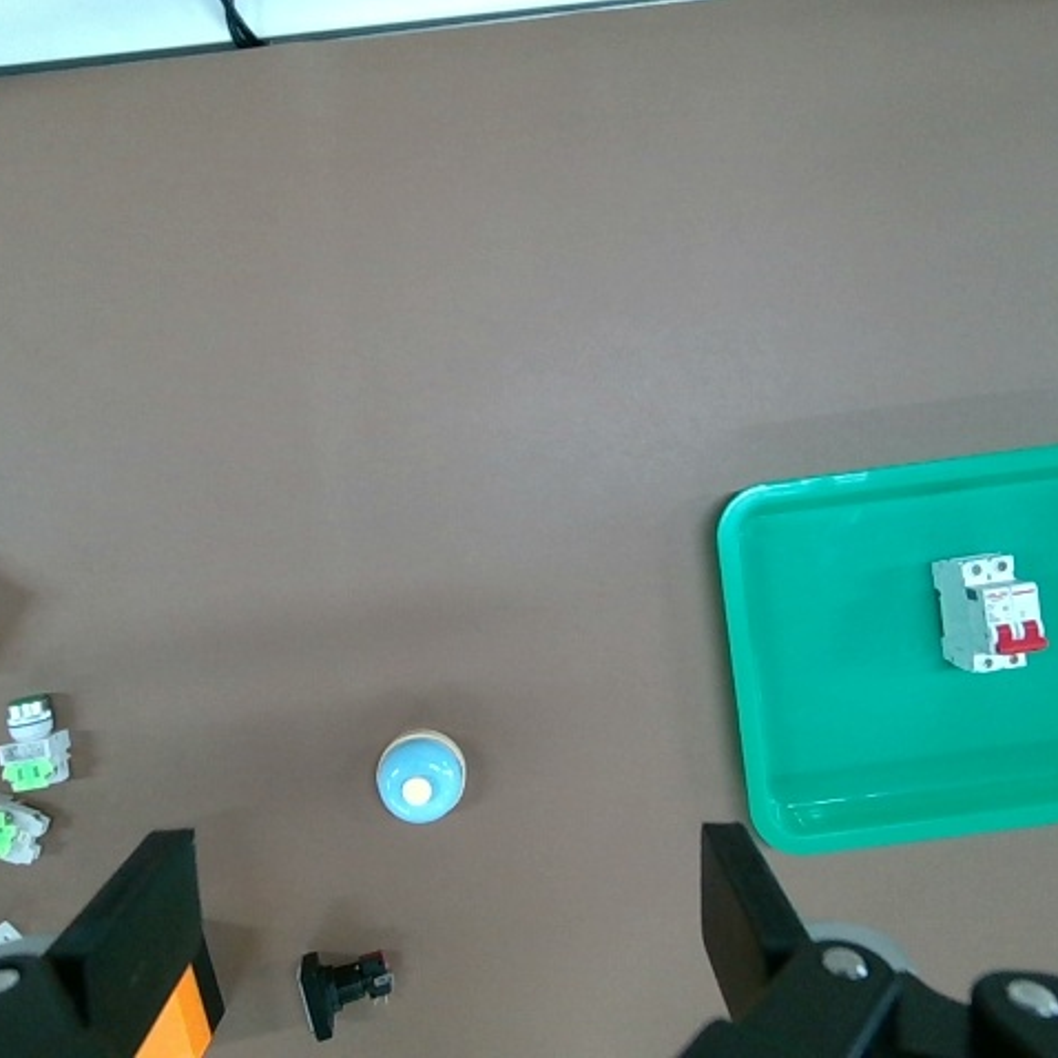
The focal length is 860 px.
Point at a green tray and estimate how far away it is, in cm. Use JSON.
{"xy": [877, 742], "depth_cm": 62.5}
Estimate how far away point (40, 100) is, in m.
0.611
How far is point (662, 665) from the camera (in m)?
0.626
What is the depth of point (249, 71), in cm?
61.0
